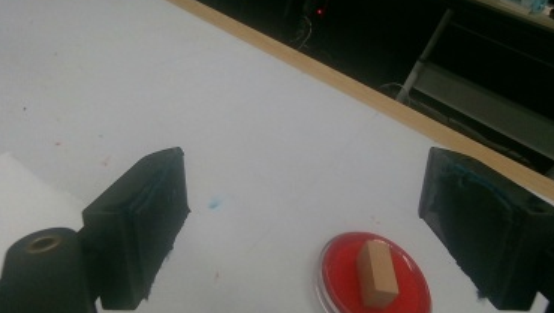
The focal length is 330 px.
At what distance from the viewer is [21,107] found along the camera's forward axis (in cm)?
28.7

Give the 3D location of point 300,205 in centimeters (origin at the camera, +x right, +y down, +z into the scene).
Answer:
(2.0, 4.2, 27.5)

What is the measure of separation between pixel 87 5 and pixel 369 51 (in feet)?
4.777

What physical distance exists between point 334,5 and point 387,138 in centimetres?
152.4

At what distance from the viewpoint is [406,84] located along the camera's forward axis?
62.54 inches

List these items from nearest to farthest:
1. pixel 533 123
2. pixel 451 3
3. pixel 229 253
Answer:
pixel 229 253 < pixel 451 3 < pixel 533 123

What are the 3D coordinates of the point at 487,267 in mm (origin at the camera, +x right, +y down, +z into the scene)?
(48, 25, 73)

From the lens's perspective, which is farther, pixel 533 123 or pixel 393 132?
pixel 533 123

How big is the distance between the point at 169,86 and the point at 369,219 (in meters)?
0.253

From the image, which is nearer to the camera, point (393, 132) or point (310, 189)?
point (310, 189)

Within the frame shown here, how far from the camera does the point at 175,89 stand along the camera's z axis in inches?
14.22

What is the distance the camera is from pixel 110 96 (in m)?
0.325

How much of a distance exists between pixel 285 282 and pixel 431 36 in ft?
5.096

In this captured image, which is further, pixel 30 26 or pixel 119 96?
pixel 30 26

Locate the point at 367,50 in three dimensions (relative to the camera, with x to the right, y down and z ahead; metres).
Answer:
(0.469, -0.550, 1.681)

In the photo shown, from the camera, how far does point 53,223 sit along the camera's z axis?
0.212 m

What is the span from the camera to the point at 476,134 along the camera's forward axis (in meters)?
1.699

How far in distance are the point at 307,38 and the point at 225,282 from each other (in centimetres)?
182.0

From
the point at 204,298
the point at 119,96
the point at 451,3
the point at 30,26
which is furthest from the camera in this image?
the point at 451,3

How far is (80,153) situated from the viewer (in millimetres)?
263

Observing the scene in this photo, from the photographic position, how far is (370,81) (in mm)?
1741

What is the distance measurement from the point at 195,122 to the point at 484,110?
1.537 m

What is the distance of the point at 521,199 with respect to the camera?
0.223 feet
